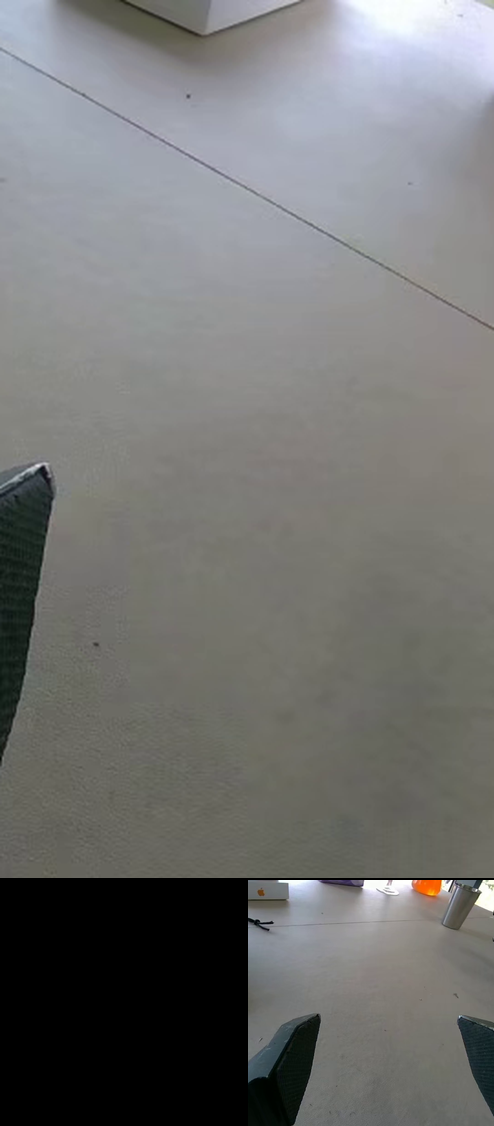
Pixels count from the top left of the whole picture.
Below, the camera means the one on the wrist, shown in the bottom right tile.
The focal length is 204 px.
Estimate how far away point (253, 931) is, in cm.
27.7
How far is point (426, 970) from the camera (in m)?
0.30
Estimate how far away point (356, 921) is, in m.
0.39
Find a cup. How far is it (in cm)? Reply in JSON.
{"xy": [459, 905], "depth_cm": 44.6}
